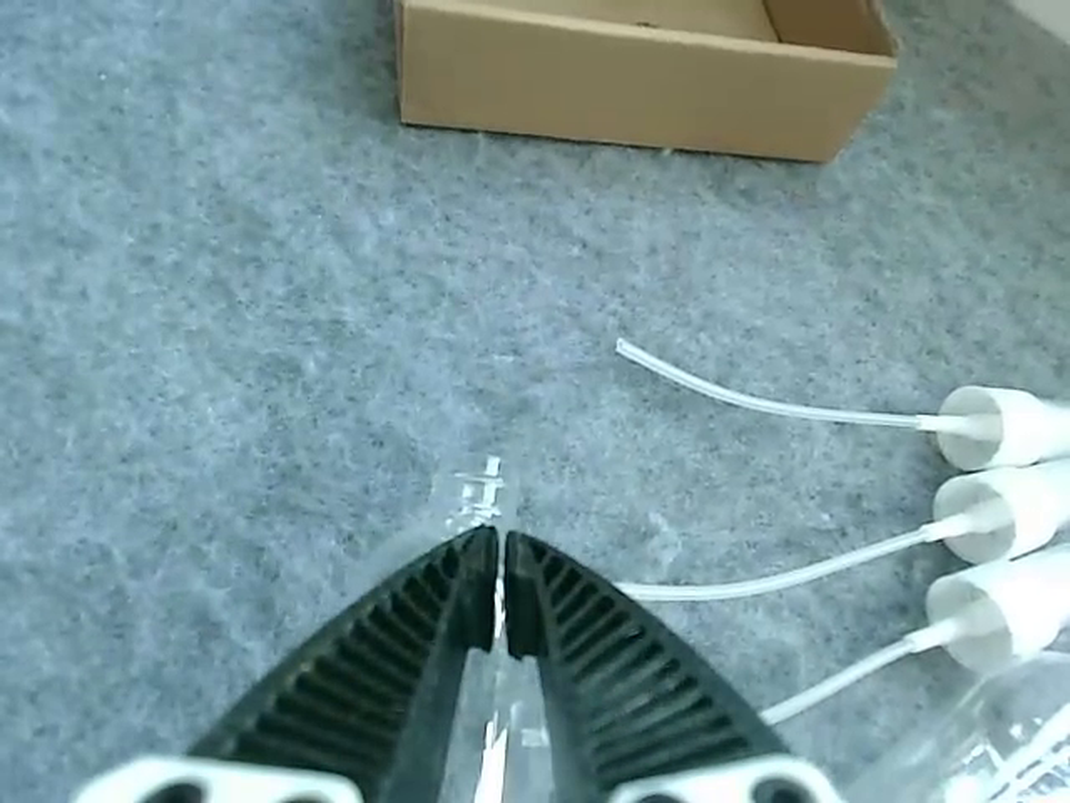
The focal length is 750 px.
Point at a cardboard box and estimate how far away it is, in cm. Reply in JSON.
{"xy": [726, 76], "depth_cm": 22.7}
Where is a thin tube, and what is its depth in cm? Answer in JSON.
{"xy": [696, 594], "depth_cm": 17.6}
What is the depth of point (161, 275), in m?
0.192
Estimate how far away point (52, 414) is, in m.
0.168
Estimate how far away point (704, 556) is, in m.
0.182
